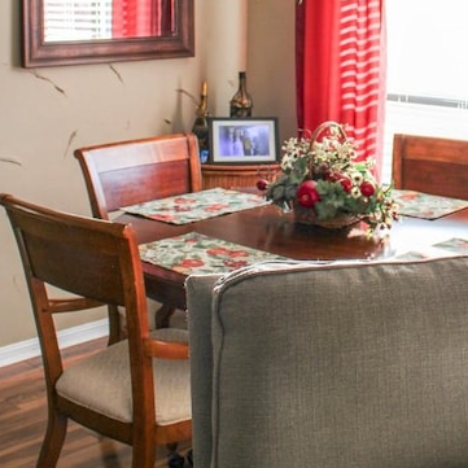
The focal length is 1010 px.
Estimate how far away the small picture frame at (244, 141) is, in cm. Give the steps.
Edge pixels: (210, 141), (277, 141)
Actual size ≈ 30.2 cm
Size in pixels = 277 − 210 = 67 px
Distance from the camera = focal length × actual size / size in pixels = 1010 × 30.2 / 67 = 455.3 cm
